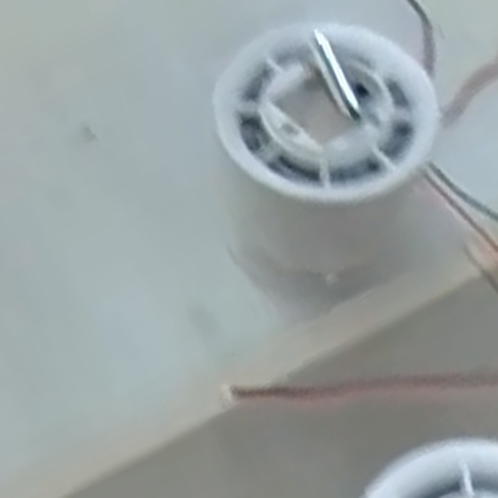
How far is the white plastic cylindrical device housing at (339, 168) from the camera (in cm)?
31.2
